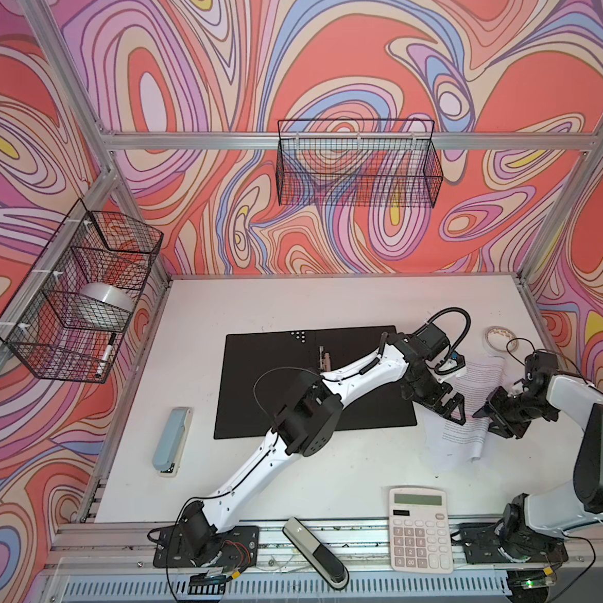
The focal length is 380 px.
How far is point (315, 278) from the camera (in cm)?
126.6
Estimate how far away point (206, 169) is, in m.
0.997
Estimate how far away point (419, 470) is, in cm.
85.4
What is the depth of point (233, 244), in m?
1.187
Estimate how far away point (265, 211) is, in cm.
109.8
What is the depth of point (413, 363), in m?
0.736
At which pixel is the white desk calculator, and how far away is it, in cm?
(420, 538), 73.9 cm
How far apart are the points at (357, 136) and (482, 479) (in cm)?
83.7
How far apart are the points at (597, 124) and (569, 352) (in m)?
0.588
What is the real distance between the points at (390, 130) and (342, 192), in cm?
20.9
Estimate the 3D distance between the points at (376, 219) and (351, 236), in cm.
9.3
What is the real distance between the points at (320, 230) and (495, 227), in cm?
53.8
